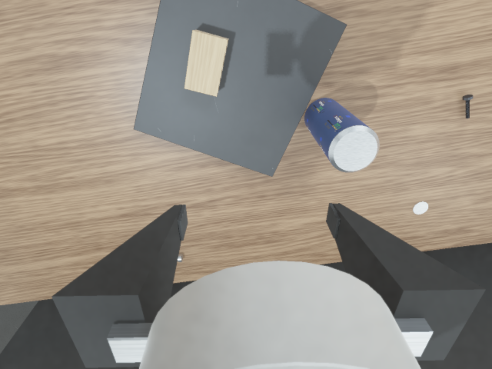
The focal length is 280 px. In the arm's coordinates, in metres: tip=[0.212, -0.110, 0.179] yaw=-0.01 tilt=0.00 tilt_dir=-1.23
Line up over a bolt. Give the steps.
Bolt: at (467, 104)
Spot straight below the gripper: (246, 106)
Gap right in the image: about 0.312 m
Gap up in the image: about 0.000 m
Image right, in the arm's axes = (cos(yaw), sin(yaw)) = (cos(-0.01), sin(-0.01)) = (1.000, -0.010)
Image up, in the arm's axes = (-sin(yaw), cos(yaw)) = (0.010, 1.000)
Move = gap right * image right + gap up * image up = 0.312 * (1.000, -0.010) + 0.000 * (0.010, 1.000) = (0.312, -0.003) m
Goal = tip + move = (0.212, -0.110) + (0.312, -0.003) = (0.524, -0.113) m
Length of the move = sqrt(0.312^2 + (-0.003)^2) = 0.312 m
Lined up before moving (within 0.02 m)? 0.312 >= 0.02, so no
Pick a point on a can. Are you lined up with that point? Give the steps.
Can: at (341, 135)
Spot straight below the gripper: (246, 106)
Gap right in the image: about 0.093 m
Gap up in the image: about -0.002 m
Image right, in the arm's axes = (cos(yaw), sin(yaw)) = (cos(-0.01), sin(-0.01)) = (1.000, -0.010)
Image up, in the arm's axes = (-sin(yaw), cos(yaw)) = (0.010, 1.000)
Move = gap right * image right + gap up * image up = 0.093 * (1.000, -0.010) + (-0.002) * (0.010, 1.000) = (0.093, -0.003) m
Goal = tip + move = (0.212, -0.110) + (0.093, -0.003) = (0.305, -0.113) m
Length of the move = sqrt(0.093^2 + (-0.003)^2) = 0.093 m
Lined up (within 0.02 m)? 0.093 >= 0.02, so no
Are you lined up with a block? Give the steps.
Block: at (205, 62)
Spot straight below the gripper: (246, 106)
Gap right in the image: about -0.048 m
Gap up in the image: about 0.058 m
Image right, in the arm's axes = (cos(yaw), sin(yaw)) = (cos(-0.01), sin(-0.01)) = (1.000, -0.010)
Image up, in the arm's axes = (-sin(yaw), cos(yaw)) = (0.010, 1.000)
Move = gap right * image right + gap up * image up = -0.048 * (1.000, -0.010) + 0.058 * (0.010, 1.000) = (-0.047, 0.058) m
Goal = tip + move = (0.212, -0.110) + (-0.047, 0.058) = (0.165, -0.052) m
Length of the move = sqrt((-0.047)^2 + 0.058^2) = 0.075 m
Lined up (within 0.02 m)? 0.075 >= 0.02, so no
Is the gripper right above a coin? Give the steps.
Coin: at (420, 207)
Spot straight below the gripper: (246, 106)
Gap right in the image: about 0.304 m
Gap up in the image: about -0.180 m
Image right, in the arm's axes = (cos(yaw), sin(yaw)) = (cos(-0.01), sin(-0.01)) = (1.000, -0.010)
Image up, in the arm's axes = (-sin(yaw), cos(yaw)) = (0.010, 1.000)
Move = gap right * image right + gap up * image up = 0.304 * (1.000, -0.010) + (-0.180) * (0.010, 1.000) = (0.302, -0.183) m
Goal = tip + move = (0.212, -0.110) + (0.302, -0.183) = (0.514, -0.293) m
Length of the move = sqrt(0.302^2 + (-0.183)^2) = 0.353 m
Lined up (within 0.02 m)? 0.353 >= 0.02, so no
